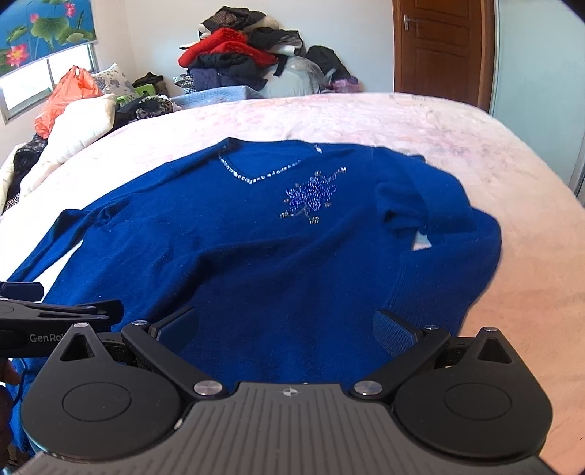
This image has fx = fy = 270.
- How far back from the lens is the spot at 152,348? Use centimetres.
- 7.1 centimetres.
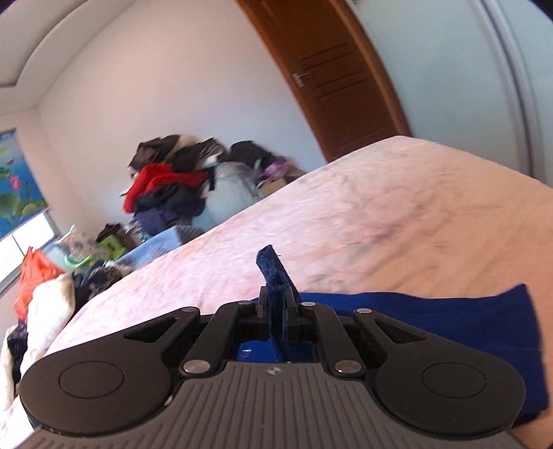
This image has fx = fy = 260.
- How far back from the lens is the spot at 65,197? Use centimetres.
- 222.9 centimetres.
